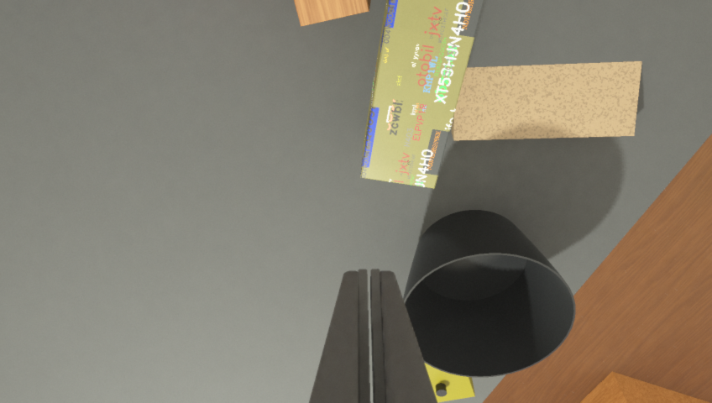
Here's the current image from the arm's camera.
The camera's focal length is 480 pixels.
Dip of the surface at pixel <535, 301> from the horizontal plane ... 78°
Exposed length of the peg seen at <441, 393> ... 0.7 cm
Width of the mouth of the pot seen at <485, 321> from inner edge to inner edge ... 12.7 cm
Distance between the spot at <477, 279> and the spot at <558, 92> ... 17.8 cm
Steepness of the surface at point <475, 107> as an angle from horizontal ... 18°
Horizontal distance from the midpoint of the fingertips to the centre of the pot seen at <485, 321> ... 21.3 cm
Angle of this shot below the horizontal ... 58°
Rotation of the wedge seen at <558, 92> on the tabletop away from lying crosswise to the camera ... 3°
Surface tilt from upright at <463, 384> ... 90°
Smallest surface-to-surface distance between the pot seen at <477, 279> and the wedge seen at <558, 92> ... 6.6 cm
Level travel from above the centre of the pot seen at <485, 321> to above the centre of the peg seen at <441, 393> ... 12.3 cm
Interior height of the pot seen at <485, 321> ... 7.3 cm
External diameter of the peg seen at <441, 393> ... 1.0 cm
